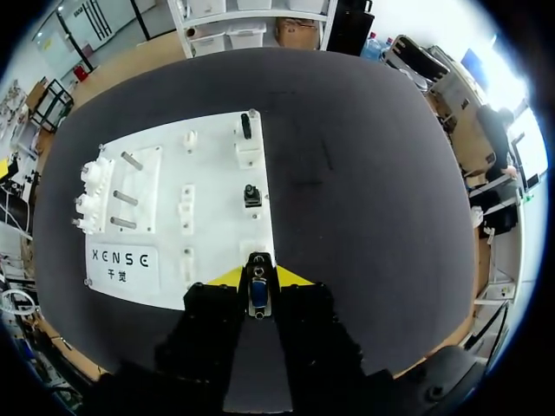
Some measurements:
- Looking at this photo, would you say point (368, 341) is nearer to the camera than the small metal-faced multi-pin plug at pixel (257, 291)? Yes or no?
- No
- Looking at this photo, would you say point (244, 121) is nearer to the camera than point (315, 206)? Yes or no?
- Yes
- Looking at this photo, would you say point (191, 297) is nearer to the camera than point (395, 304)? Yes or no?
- Yes
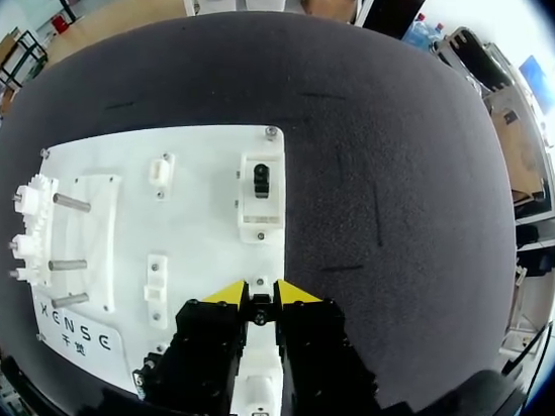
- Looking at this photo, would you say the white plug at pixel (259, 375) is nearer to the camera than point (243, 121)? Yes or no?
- Yes
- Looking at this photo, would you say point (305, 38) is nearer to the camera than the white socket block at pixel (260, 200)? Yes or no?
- No
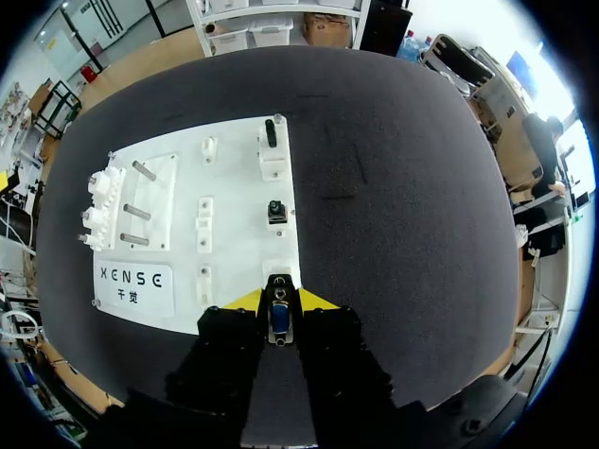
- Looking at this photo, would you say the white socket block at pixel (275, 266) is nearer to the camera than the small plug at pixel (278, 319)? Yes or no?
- No
